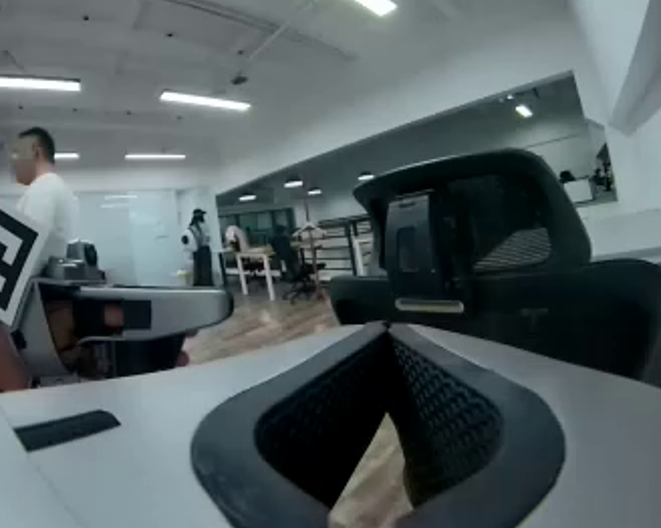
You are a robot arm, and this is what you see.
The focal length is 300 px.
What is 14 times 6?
14 times 6 is 84.
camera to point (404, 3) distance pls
2.56 m
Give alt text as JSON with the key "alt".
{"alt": "Wide view from a gripper in an office-like room, with a black chair, wooden-look floor and a person in white"}
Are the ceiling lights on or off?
On
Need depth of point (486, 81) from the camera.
2.64 m
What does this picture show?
A gripper's view across a bright indoor room with a dark office chair nearby, another handheld device on the left and a person in white behind it.
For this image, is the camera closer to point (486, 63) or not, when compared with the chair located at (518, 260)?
Nope
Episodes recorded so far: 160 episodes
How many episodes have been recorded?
160 episodes
